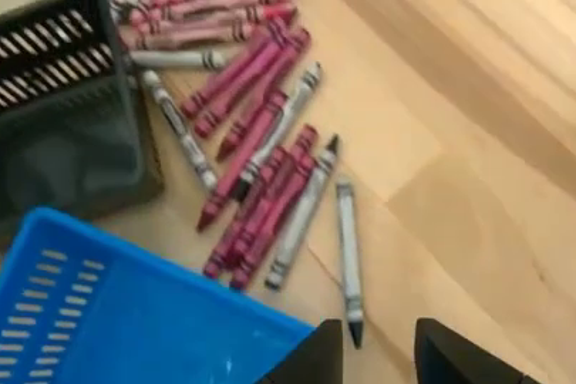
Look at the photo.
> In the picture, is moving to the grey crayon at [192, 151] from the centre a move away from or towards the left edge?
towards
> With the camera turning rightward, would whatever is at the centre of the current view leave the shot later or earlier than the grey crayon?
later
